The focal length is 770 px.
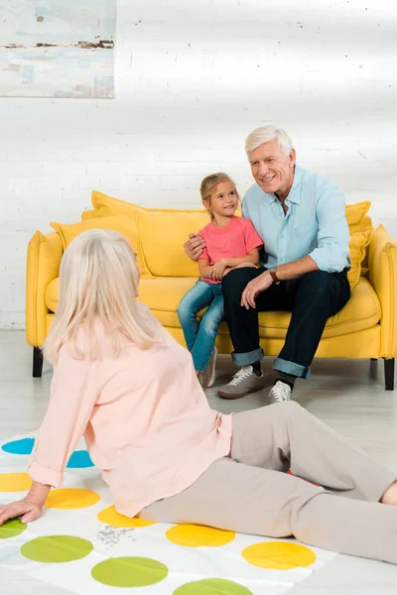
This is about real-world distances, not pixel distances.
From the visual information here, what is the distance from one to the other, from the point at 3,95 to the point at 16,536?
3.28m

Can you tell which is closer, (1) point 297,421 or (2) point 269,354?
(1) point 297,421

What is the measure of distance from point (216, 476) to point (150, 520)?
0.23 metres

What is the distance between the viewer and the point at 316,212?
10.0ft

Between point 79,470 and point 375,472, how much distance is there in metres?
0.88

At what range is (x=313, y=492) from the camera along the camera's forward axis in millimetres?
1602

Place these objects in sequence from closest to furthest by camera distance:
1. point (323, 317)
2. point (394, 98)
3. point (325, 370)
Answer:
point (323, 317) → point (325, 370) → point (394, 98)

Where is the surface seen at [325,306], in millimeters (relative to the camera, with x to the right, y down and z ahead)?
(469, 35, 2852)

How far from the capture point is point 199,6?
4.29 meters

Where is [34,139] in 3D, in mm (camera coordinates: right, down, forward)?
(-955, -920, 4473)

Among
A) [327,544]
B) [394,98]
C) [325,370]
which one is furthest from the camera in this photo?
[394,98]

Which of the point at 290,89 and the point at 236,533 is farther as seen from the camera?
the point at 290,89

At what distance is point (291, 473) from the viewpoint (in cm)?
205

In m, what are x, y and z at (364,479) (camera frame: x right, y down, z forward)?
(0.37, 0.40, 1.70)

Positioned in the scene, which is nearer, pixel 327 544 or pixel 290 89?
pixel 327 544

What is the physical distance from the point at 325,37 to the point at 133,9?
108 cm

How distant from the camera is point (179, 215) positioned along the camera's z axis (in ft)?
12.3

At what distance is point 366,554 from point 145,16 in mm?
3528

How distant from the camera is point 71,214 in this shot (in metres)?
4.51

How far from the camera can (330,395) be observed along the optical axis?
10.4ft

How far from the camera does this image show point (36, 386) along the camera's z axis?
128 inches

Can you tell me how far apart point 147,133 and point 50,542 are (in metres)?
3.08

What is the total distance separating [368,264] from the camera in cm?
348
